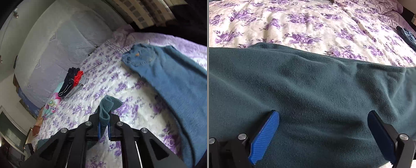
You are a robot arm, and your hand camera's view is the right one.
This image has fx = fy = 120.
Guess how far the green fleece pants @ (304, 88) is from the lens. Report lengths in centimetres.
About 12.3 cm.

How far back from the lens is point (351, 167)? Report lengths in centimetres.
About 8.3 cm.

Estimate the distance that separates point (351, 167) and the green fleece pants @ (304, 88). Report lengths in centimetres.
About 8.8 cm.

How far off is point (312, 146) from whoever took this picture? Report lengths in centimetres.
About 9.5 cm.

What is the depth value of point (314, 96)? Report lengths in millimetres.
About 119 mm.

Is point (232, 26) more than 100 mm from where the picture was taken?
Yep.

